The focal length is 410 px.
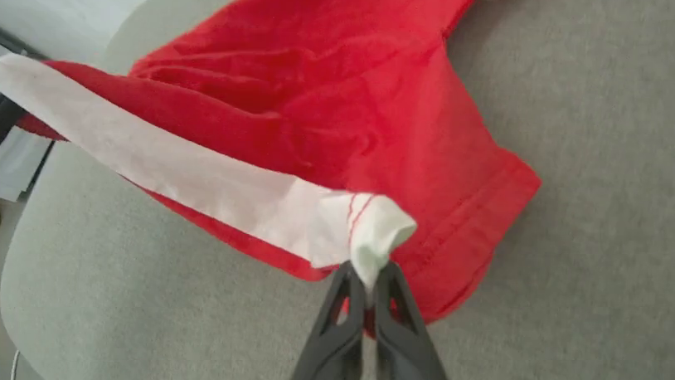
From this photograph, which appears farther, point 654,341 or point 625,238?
point 625,238

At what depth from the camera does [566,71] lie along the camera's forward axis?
0.225 m

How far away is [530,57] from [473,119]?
6.0 centimetres

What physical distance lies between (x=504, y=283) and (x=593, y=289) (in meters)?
0.038

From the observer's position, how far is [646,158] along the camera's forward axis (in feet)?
0.582

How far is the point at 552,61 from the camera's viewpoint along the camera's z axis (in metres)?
0.235

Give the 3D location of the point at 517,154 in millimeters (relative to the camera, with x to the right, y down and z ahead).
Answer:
(96, -19, 216)

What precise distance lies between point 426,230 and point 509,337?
63 mm

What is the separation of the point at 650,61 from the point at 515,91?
67mm

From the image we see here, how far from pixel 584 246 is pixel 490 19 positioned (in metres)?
0.176

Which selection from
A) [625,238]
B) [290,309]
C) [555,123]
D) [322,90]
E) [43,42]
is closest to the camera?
[625,238]

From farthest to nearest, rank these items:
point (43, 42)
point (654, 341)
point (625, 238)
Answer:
point (43, 42), point (625, 238), point (654, 341)

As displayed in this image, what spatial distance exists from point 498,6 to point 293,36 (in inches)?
5.61

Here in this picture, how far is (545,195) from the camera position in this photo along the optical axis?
0.641 feet

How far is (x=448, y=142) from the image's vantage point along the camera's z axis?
21.7 centimetres

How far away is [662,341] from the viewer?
0.462 feet

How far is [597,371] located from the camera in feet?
0.487

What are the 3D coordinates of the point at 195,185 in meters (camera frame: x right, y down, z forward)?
(-0.064, -0.002, 0.193)

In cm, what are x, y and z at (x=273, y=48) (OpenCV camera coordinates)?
(-4.4, -9.8, 30.7)

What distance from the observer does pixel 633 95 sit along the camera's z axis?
0.196 metres

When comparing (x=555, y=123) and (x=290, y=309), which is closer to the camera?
(x=555, y=123)

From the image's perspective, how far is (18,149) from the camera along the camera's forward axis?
162.2cm

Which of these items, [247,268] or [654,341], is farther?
[247,268]
